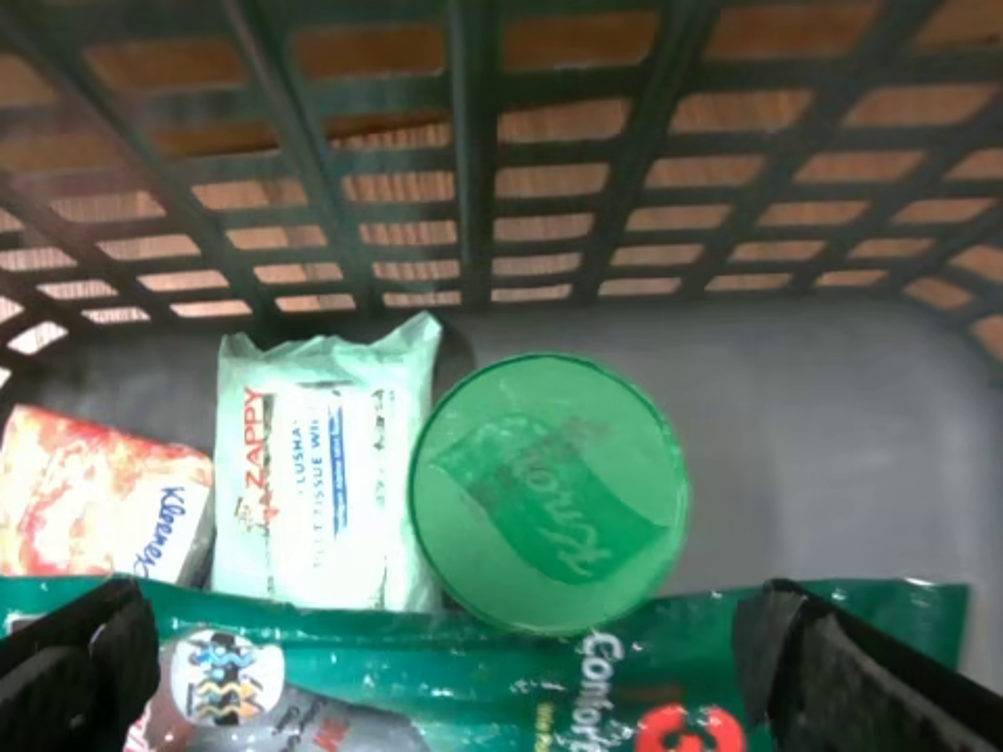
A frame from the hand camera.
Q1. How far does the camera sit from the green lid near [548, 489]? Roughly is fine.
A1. 16 centimetres.

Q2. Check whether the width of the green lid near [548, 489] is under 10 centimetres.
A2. Yes.

